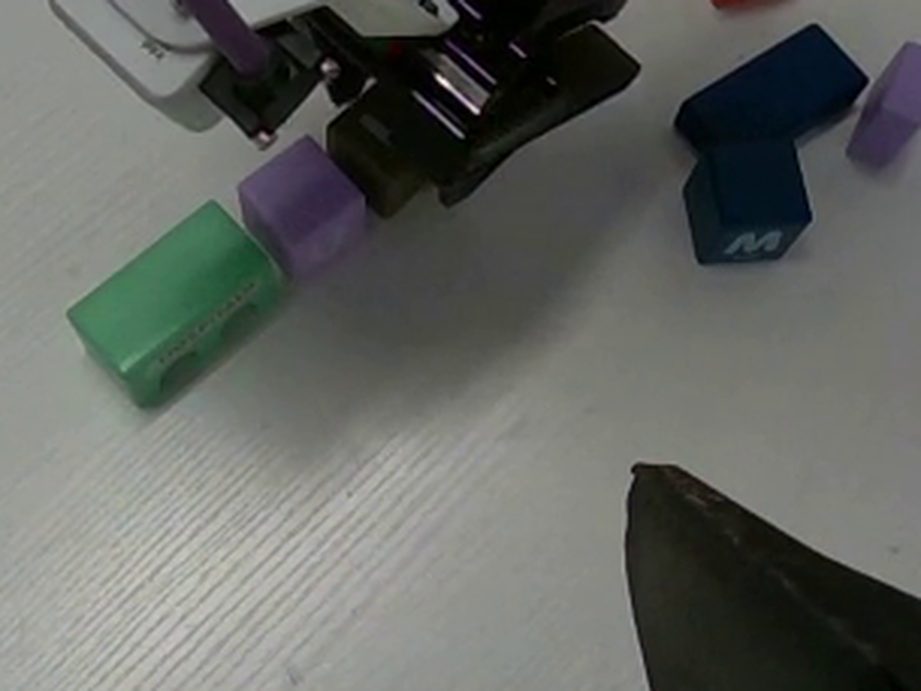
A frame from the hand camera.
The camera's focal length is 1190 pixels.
Which side of the green block located at column 161, row 321 would I tap, left or right as seen in the image, to move it closer to the purple cube located at column 303, row 206? Left.
Which word wrongly describes where the green block located at column 161, row 321 is relative to the blue cube located at column 747, row 194, right or left? Right.
If the purple cube located at column 303, row 206 were shoved sideways into the blue cube located at column 747, row 194, which side of the purple cube located at column 303, row 206 would take the hit, right or left, as the camera sees it? Right.
A graduated filter darkens the photo progressively toward its top edge. Which of the purple cube located at column 303, row 206 or the green block located at column 161, row 321 gets darkened more? The purple cube.
